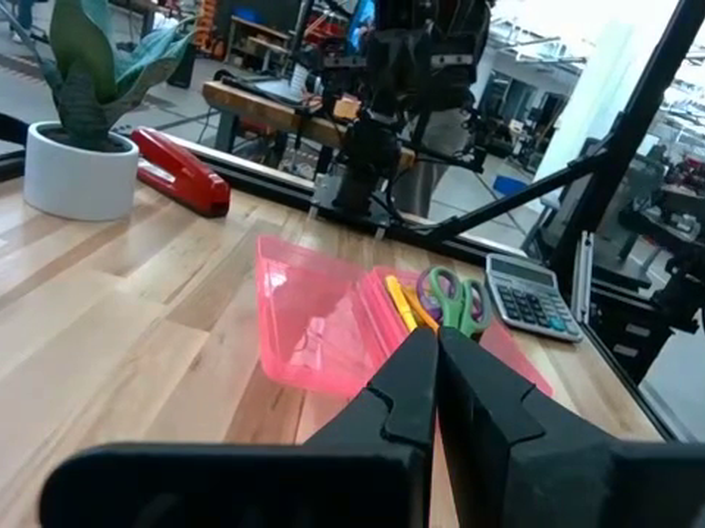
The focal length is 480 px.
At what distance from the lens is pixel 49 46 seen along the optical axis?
1.502 feet

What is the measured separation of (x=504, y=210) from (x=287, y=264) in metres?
0.367

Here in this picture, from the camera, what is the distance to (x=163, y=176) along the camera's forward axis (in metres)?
0.646

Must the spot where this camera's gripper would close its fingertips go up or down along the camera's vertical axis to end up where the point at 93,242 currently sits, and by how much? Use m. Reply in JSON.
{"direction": "up", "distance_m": 0.040}

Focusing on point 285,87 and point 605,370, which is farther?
point 285,87

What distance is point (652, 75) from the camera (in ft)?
2.099

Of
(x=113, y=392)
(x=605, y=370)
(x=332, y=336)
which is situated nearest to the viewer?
(x=113, y=392)

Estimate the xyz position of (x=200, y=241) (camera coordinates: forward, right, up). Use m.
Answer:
(0.557, -0.170, 0.026)

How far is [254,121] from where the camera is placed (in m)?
1.789

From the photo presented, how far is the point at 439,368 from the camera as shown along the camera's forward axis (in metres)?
0.085

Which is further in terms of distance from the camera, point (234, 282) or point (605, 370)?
point (605, 370)

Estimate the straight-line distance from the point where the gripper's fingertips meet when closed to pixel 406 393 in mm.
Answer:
39

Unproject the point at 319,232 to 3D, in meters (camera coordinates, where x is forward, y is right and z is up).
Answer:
(0.694, -0.046, 0.045)

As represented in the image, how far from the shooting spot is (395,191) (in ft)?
2.600

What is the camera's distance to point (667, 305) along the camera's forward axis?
31.40 inches

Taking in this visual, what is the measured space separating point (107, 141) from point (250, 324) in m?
0.270

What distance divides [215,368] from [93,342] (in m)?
0.086

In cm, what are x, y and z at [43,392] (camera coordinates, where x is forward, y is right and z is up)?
(30.7, -18.7, -7.8)

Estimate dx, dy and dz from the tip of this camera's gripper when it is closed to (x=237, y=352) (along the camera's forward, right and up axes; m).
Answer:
(0.287, -0.113, -0.052)

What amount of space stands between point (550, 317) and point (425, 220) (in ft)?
0.865

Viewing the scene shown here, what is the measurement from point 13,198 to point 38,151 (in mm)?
65

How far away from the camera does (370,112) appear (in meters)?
0.678

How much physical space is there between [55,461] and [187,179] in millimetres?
424

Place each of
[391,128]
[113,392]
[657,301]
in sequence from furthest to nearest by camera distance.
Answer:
[657,301] → [391,128] → [113,392]

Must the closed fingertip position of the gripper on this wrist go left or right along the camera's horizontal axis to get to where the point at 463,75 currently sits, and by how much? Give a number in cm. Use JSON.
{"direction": "right", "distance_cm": 11.2}

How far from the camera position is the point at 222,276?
1.633 ft

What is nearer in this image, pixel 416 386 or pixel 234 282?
pixel 416 386
